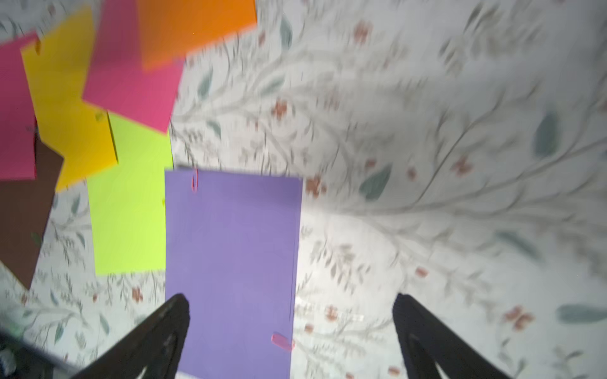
**Picture-wise, does getting the magenta pink document at (136, 93) to the orange document at (180, 25) require moving it down or up?**
up

**Which horizontal direction must the orange document at (180, 25) itself travel to be centred in the picture?**
right

**which way to slide the magenta pink document at (136, 93) so it lines up with the gripper, left or right in the photo?**
right

